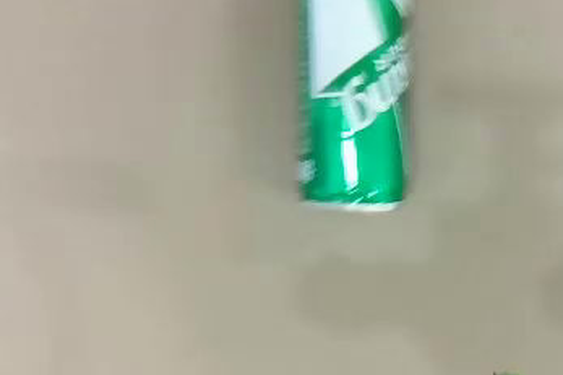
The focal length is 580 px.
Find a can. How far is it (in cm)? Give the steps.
Pixel: (354, 59)
Opposite edges: (299, 60), (409, 60)
Size in the image = 409 - 299 = 110 px
Real size ≈ 4.9 cm
Depth = focal length · real size / size in the image = 580 · 4.9 / 110 = 25.8 cm
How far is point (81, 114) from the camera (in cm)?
30.3
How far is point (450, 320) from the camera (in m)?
0.308
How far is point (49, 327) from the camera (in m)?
0.323
